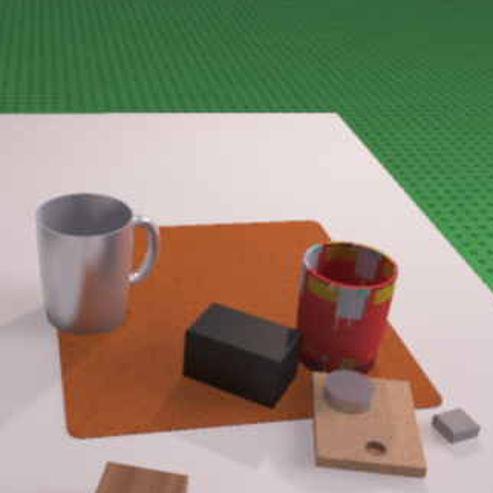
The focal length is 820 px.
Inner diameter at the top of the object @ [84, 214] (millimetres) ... 70
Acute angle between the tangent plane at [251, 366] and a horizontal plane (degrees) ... 90
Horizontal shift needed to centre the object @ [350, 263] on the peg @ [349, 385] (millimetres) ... 63
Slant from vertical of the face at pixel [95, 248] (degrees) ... 1
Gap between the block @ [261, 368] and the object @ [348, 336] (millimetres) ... 12
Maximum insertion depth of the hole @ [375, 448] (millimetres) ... 6
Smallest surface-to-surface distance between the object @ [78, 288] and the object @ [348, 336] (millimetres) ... 120
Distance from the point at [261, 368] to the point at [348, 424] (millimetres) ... 68
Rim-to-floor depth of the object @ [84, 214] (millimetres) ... 83
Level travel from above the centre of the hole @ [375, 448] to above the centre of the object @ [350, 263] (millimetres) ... 113
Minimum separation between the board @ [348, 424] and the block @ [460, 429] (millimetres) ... 12
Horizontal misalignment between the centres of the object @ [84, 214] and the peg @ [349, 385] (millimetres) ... 218
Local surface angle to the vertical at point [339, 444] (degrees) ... 90
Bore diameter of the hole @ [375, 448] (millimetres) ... 14
